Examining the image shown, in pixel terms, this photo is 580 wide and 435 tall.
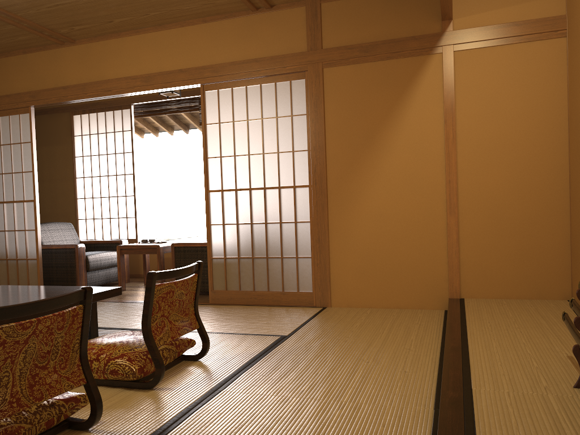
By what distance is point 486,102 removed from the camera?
12.1ft

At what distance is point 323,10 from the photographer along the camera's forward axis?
4027 mm

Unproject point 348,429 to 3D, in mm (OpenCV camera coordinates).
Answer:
(210, 731, 1817)

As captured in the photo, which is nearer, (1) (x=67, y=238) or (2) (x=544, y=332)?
(2) (x=544, y=332)

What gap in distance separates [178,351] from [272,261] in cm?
406

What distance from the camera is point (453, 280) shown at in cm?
379

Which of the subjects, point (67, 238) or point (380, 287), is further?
point (67, 238)

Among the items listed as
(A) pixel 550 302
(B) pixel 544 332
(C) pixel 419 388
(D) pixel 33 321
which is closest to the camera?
(D) pixel 33 321

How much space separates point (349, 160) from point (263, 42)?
1237mm

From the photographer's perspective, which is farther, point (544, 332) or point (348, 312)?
point (348, 312)

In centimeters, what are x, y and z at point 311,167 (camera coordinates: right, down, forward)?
(18, -49, 410)

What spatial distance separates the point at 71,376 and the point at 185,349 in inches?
37.6

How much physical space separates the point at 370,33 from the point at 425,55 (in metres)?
0.47

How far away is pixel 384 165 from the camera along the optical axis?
393 cm

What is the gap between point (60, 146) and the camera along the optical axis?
275 inches

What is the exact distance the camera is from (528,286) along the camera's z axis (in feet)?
11.9

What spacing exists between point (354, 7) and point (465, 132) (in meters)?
1.31

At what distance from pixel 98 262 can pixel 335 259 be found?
291cm

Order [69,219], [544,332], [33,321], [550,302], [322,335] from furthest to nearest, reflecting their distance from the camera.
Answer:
[69,219], [550,302], [322,335], [544,332], [33,321]

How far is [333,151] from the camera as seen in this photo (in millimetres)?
4048

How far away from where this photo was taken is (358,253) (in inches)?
158

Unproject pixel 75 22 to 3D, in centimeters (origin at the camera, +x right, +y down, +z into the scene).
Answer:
(-186, -178, 436)

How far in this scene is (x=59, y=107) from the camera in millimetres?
6927
